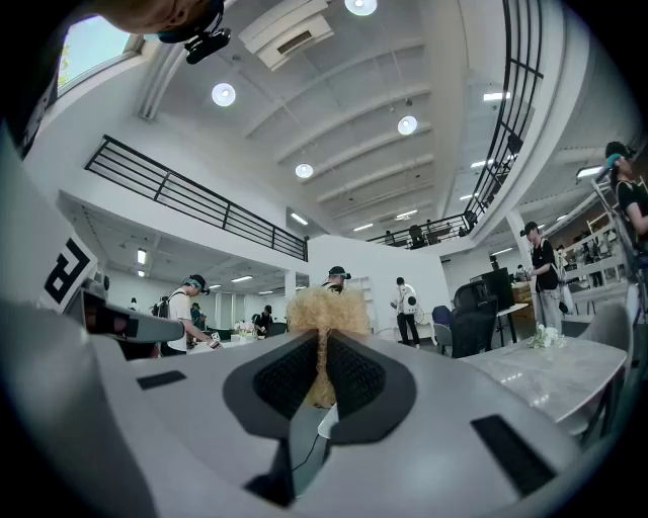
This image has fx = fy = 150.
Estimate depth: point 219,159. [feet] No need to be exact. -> Approximately 10 feet.
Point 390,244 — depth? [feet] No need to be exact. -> Approximately 18 feet.
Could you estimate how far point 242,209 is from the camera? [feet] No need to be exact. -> Approximately 11 feet.
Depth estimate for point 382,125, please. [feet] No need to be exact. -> Approximately 13 feet.
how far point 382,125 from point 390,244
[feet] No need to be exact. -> Approximately 14 feet.
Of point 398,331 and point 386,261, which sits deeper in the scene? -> Point 386,261.
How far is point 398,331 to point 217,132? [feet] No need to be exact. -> Approximately 23 feet.
